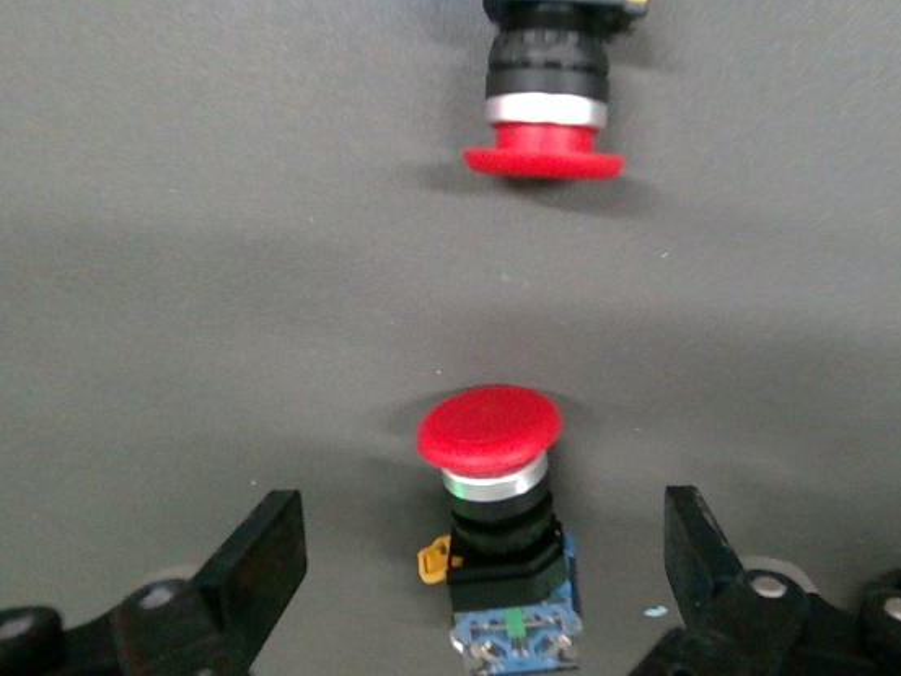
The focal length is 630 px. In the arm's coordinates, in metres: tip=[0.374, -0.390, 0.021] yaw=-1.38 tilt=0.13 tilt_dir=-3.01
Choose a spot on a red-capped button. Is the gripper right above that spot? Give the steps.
Red-capped button: at (494, 430)
Where the gripper would land: (487, 525)
Offset right in the image ~ 0.002 m
Offset up in the image ~ 0.025 m
Image right, in the arm's axes = (cos(yaw), sin(yaw)) = (cos(-1.38), sin(-1.38)) = (0.190, -0.982)
Image up, in the arm's axes = (-sin(yaw), cos(yaw)) = (0.982, 0.190)
Move = offset right * image right + offset up * image up = 0.002 * (0.190, -0.982) + 0.025 * (0.982, 0.190) = (0.025, 0.003) m
Target = tip + move = (0.374, -0.390) + (0.025, 0.003) = (0.399, -0.387) m
Distance to move = sqrt(0.025**2 + 0.003**2) = 0.025 m
Lined up (within 0.02 m)? 0.025 >= 0.02, so no
